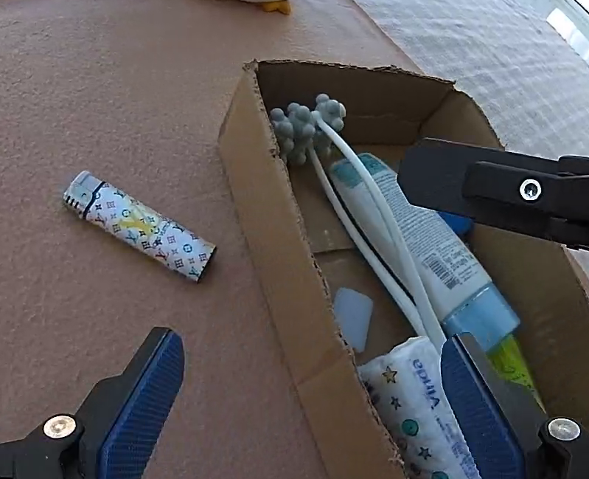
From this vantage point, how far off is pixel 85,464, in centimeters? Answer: Estimated at 6.8 centimeters.
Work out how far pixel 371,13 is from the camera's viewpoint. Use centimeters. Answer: 44.8 centimeters.
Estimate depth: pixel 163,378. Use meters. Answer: Roughly 0.100 meters.
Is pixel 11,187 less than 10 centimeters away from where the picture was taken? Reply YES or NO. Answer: NO.
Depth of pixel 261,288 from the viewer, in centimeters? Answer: Around 23.0 centimeters.
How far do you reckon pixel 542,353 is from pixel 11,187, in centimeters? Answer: They're about 32.8 centimeters apart.
